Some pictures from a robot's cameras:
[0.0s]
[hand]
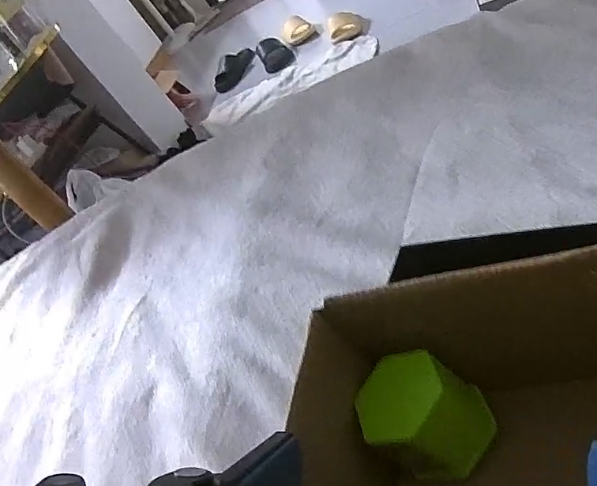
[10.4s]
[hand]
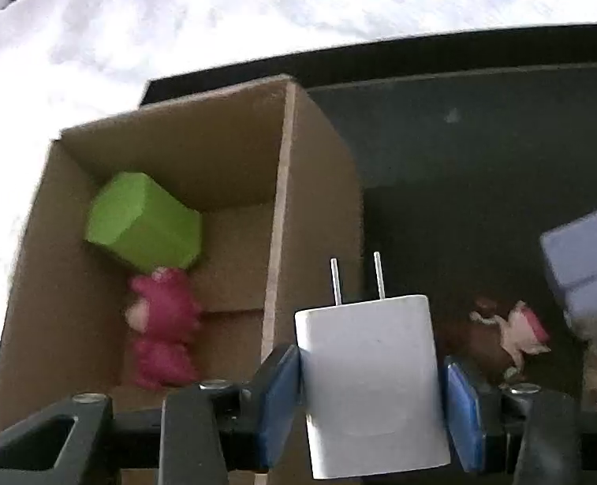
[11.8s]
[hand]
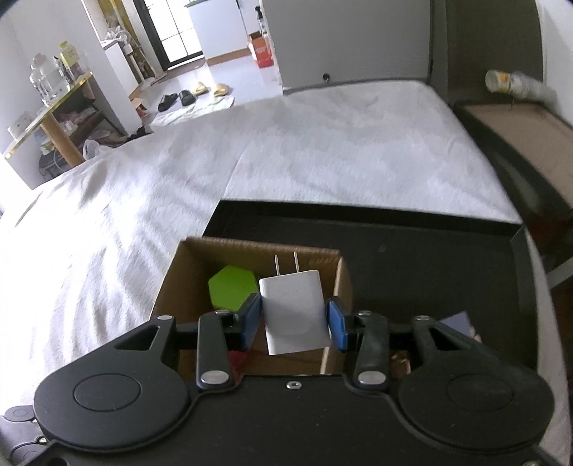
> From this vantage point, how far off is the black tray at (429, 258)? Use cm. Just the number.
27.7
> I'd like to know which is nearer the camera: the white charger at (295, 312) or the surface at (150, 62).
white charger at (295, 312)
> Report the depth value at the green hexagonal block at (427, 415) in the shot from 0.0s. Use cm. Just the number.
23.9
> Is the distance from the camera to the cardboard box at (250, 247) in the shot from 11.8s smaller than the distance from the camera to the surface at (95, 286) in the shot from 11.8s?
Yes
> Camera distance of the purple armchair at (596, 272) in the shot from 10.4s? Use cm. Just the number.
21.6
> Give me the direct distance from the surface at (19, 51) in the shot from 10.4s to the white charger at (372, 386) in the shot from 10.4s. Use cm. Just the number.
66.4
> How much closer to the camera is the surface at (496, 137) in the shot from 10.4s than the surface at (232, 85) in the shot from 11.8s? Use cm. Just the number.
145.2
